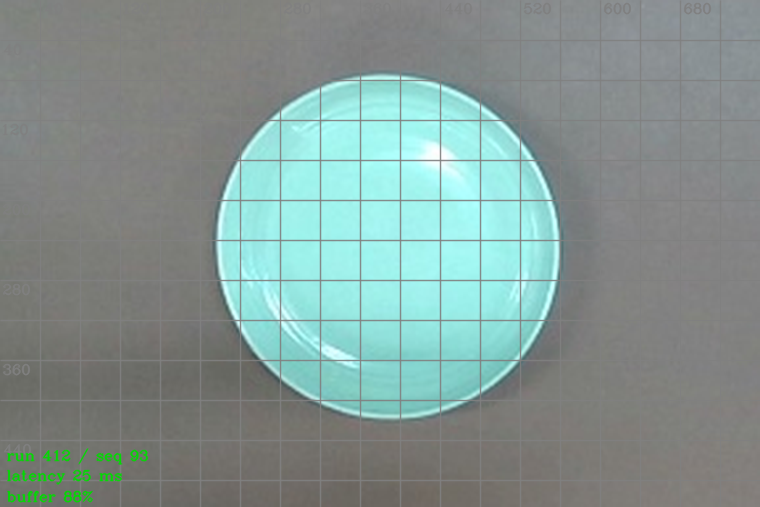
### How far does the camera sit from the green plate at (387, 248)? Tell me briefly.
About 60.7 centimeters from the camera.

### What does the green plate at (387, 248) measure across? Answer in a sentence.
I'd put it at 19.9 centimeters.

